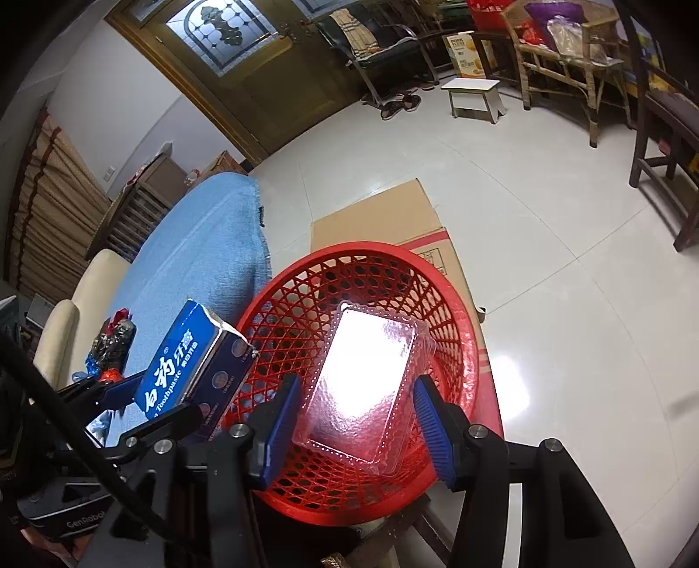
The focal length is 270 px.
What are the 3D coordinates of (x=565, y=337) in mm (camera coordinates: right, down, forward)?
(575, 82, 560)

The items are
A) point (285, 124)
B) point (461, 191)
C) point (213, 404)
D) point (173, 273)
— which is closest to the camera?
point (213, 404)

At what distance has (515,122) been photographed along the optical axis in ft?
3.18

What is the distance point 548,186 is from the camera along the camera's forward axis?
75.4 centimetres

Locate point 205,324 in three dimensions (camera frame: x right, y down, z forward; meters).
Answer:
(-0.090, 0.010, 0.147)

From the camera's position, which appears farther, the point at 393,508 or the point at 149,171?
the point at 149,171

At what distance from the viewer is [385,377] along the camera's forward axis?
4.20 inches

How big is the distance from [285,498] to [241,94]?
2727 mm

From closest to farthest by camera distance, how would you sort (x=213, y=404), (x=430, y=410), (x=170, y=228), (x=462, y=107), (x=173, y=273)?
(x=430, y=410) → (x=213, y=404) → (x=173, y=273) → (x=170, y=228) → (x=462, y=107)

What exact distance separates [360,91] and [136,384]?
2.81 meters

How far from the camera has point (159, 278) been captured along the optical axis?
38.3 centimetres

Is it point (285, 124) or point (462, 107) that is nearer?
point (462, 107)

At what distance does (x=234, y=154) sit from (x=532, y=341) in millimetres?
2720

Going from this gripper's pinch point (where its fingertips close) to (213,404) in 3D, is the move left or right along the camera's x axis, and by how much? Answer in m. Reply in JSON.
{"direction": "left", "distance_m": 0.088}

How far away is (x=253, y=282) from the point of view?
0.28 meters

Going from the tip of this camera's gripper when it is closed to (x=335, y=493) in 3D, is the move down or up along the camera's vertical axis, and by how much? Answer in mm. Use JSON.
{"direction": "down", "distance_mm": 109}

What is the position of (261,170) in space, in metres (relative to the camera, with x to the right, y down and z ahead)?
(-0.867, -1.289, 2.183)

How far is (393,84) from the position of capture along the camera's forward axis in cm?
182.4

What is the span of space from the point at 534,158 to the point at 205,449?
1322mm

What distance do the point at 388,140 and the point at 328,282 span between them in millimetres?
1485

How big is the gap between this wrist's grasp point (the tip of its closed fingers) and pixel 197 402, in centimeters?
9.6

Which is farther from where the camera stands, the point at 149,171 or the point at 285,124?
the point at 285,124

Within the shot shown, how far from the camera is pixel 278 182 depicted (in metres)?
1.80

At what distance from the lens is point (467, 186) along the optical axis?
94.9 cm

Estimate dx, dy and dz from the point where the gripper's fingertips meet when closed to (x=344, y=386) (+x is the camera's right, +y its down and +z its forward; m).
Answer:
(-0.005, -0.004, -0.021)

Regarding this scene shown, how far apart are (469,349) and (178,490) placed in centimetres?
16.1

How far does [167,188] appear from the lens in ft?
5.62
